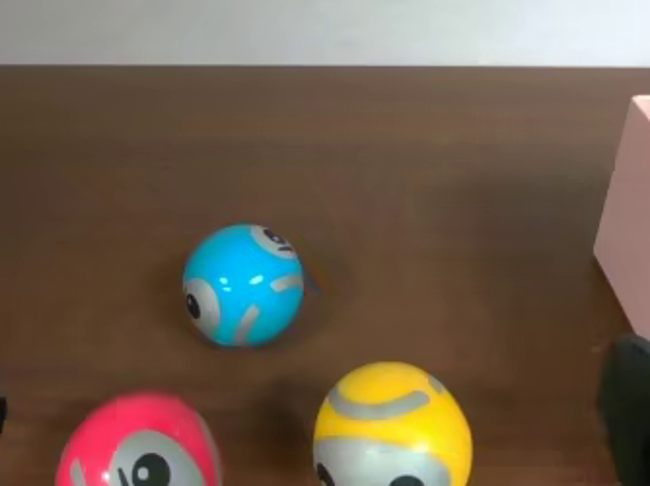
Q1. Is the blue ball at 246,273 the wrong answer to 'which is more to the right in this image, the blue ball at 246,273 or the red ball at 141,448?'
Options: no | yes
A1. no

Q2. To get the red ball at 141,448 sliding toward the blue ball at 246,273, which side of it do I hit, right or left, camera view?
Options: left | right
A2. left

